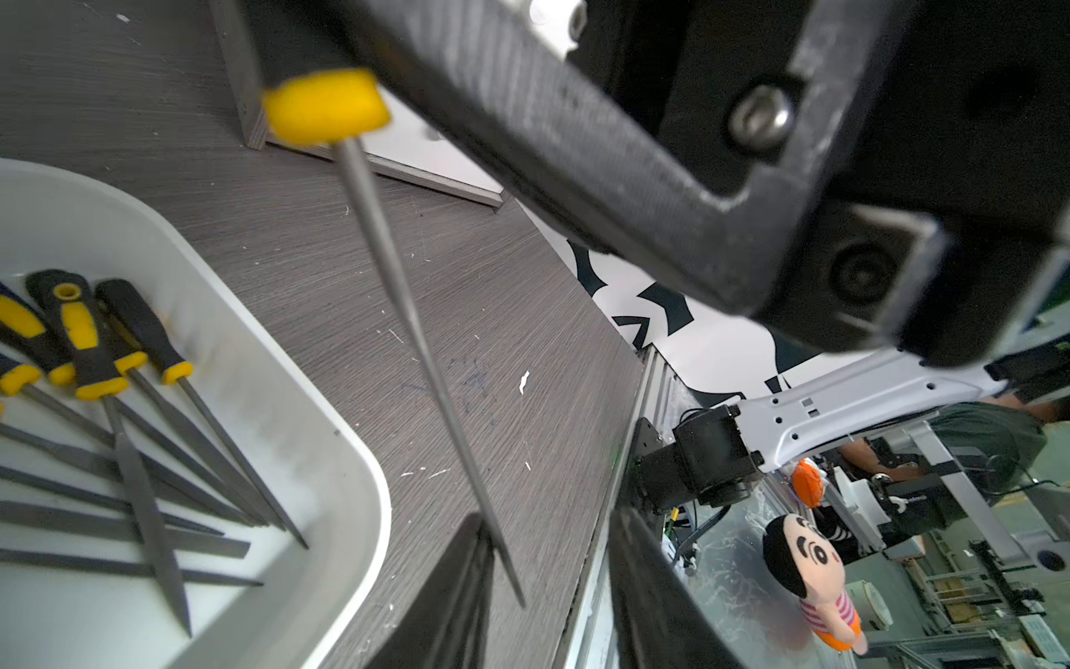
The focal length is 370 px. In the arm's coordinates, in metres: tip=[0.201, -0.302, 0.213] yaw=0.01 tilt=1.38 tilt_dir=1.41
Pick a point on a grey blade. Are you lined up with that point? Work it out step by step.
Grey blade: pixel (117, 570)
Spot straight below the gripper: (343, 631)
Gap right in the picture: about -0.087 m
Gap up in the picture: about 0.018 m
Picture right, in the arm's axes = (cos(yaw), sin(yaw)) = (cos(0.01), sin(0.01)) = (1.000, 0.010)
Picture up, in the arm's axes = (-sin(yaw), cos(yaw)) = (-0.010, 1.000)
Move = gap right * picture right + gap up * picture up = -0.087 * (1.000, 0.010) + 0.018 * (-0.010, 1.000) = (-0.087, 0.017) m
Goal = tip + move = (0.201, -0.302) + (-0.087, 0.017) = (0.114, -0.285) m
Length of the move = sqrt((-0.087)^2 + 0.017^2) = 0.089 m
Lined up (within 0.02 m)? 0.089 >= 0.02, so no
